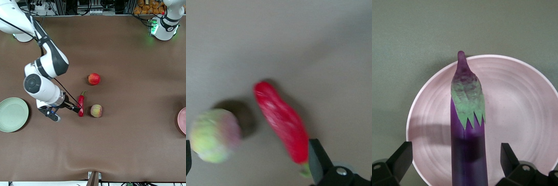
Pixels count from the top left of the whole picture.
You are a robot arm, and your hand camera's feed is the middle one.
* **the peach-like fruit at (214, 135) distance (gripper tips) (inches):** 5.0
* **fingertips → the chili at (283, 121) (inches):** 5.1
